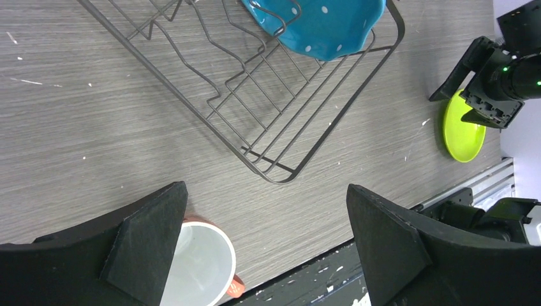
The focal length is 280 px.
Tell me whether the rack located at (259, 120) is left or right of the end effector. left
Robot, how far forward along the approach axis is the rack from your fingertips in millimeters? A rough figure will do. 184 mm
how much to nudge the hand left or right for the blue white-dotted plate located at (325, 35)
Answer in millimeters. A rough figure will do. right 63 mm
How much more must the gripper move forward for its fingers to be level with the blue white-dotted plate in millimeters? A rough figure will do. 203 mm
